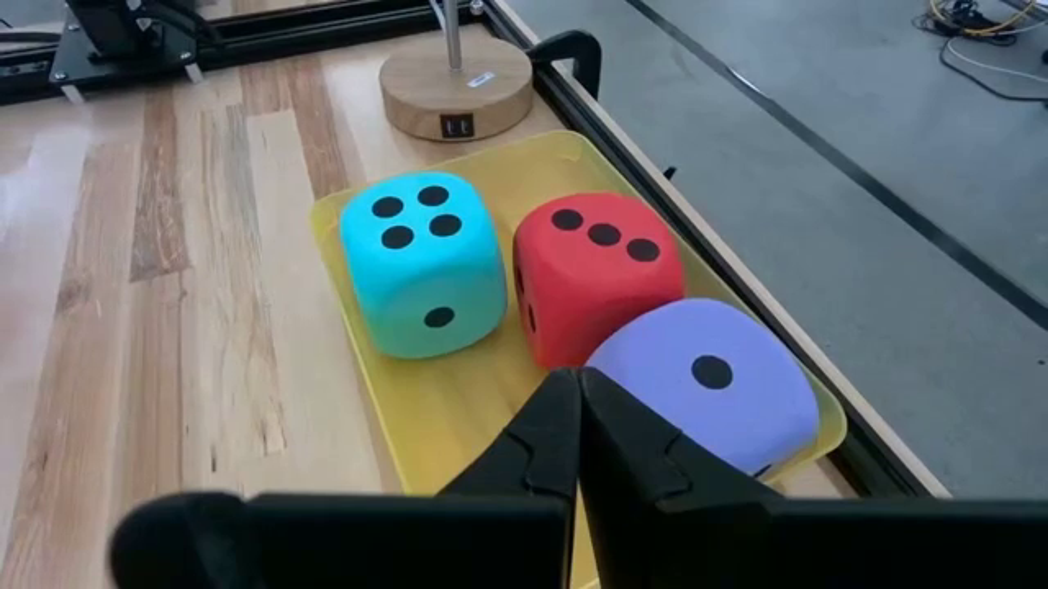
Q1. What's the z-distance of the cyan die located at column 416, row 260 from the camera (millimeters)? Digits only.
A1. 268

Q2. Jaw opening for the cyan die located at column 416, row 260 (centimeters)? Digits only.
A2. 7.8

